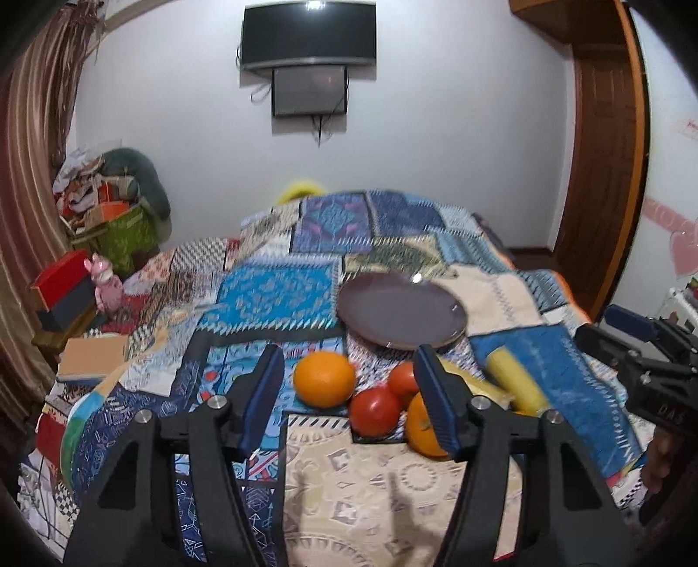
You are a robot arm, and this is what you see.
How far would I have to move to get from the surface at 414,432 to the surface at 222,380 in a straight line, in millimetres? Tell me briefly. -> Roughly 229 mm.
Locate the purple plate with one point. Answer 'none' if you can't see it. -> 402,311
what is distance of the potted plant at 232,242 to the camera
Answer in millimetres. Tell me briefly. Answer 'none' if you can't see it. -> none
